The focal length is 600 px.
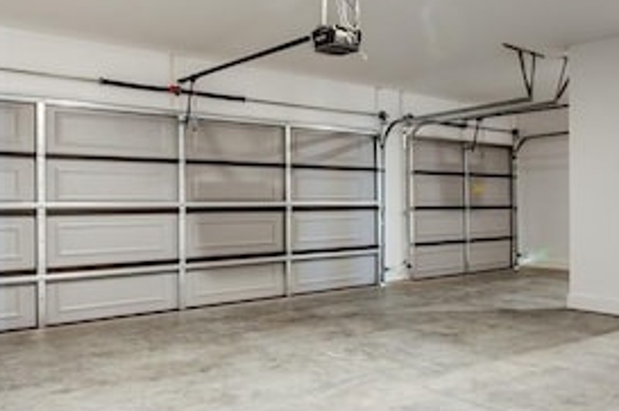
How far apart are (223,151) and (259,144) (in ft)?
1.43

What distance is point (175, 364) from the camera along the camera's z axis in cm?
438

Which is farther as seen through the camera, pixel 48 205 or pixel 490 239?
pixel 490 239

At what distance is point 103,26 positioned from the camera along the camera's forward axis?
575 cm

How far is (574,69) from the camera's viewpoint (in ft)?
17.9

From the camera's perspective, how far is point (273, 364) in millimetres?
4200

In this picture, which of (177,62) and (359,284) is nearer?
(177,62)

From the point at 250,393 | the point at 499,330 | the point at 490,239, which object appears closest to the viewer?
the point at 250,393

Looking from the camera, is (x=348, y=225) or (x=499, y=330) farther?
(x=348, y=225)

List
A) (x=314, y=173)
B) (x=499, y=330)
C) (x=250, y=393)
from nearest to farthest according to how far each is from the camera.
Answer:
(x=250, y=393) < (x=499, y=330) < (x=314, y=173)

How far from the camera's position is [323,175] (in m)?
7.63

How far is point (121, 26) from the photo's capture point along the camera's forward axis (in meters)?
5.72

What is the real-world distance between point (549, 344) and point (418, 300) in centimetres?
240

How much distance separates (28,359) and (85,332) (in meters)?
0.95

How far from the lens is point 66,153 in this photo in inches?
241

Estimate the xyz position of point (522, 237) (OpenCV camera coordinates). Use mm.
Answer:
(3591, 532, 9557)

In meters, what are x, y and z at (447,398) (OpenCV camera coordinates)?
(0.77, 1.05, 3.22)

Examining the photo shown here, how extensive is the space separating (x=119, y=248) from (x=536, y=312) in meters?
4.08

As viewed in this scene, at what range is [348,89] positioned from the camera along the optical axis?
7872mm

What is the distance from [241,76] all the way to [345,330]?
329cm

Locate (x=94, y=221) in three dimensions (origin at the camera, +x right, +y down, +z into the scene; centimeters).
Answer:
(-191, 14, 624)

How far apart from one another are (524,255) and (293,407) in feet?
23.8

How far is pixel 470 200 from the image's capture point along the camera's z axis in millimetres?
9022
